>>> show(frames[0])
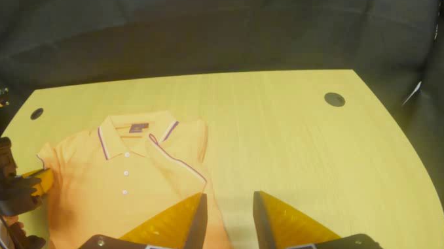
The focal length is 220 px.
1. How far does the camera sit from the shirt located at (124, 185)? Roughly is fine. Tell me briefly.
The camera is 30 cm from the shirt located at (124, 185).
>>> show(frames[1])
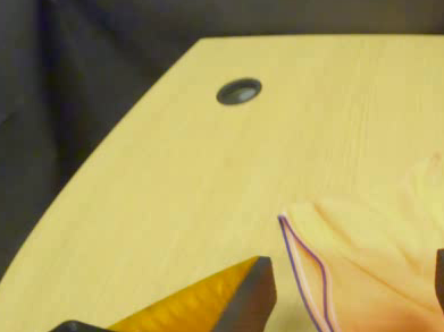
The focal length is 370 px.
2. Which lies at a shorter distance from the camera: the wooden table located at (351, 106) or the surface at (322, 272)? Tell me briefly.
The surface at (322, 272) is nearer.
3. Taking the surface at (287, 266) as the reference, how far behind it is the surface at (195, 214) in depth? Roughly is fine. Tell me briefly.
Close to 7 cm.
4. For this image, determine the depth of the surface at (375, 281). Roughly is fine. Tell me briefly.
Close to 22 cm.
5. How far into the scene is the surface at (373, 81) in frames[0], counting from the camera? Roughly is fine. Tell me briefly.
I'd estimate 54 cm.
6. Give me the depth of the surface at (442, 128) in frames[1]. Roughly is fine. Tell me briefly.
Roughly 29 cm from the viewpoint.
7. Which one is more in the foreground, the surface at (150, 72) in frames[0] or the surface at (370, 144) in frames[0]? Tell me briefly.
The surface at (370, 144) in frames[0] sits closer.
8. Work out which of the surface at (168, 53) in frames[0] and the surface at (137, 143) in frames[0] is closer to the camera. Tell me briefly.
The surface at (137, 143) in frames[0], by the look of it.
